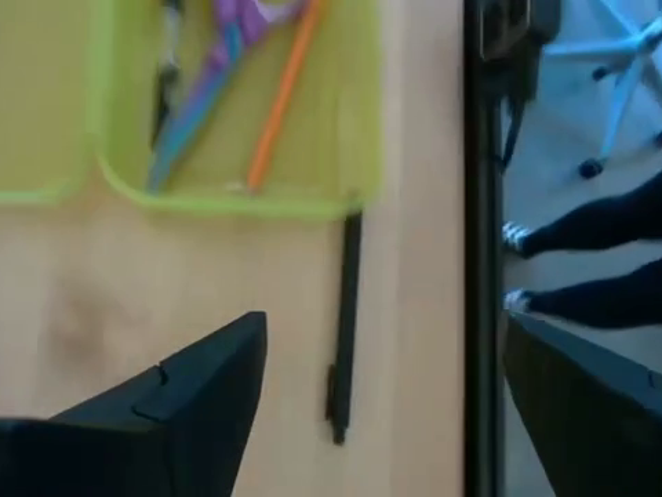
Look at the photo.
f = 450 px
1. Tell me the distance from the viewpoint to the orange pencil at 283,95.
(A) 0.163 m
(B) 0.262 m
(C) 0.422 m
(B) 0.262 m
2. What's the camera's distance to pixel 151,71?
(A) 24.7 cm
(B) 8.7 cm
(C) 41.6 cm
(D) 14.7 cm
(A) 24.7 cm
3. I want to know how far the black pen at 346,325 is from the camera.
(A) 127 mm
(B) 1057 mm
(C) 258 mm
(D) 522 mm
(C) 258 mm
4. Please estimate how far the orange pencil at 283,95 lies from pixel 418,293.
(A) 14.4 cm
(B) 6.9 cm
(A) 14.4 cm
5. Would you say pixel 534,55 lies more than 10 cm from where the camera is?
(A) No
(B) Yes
(B) Yes
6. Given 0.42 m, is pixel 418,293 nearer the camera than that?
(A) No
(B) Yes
(B) Yes
